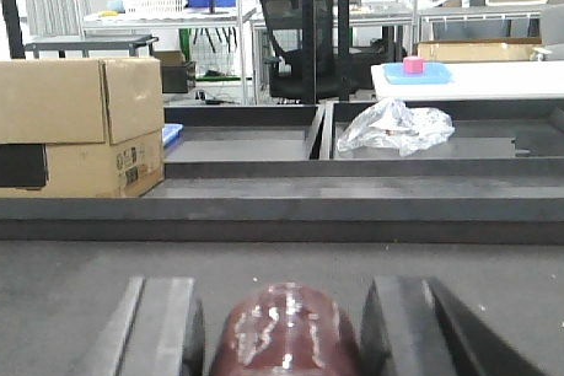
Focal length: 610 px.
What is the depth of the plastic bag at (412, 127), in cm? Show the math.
Physical span ≈ 26.4 cm
Opposite edges: (350, 124), (453, 130)
Apparent span = √((453 - 350)² + (130 - 124)²) = 103 px
Distance = focal length · physical span / apparent span = 610 · 26.4 / 103 = 156.3 cm
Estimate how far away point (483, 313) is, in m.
0.742
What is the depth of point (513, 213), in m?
0.888
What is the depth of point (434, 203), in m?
0.895
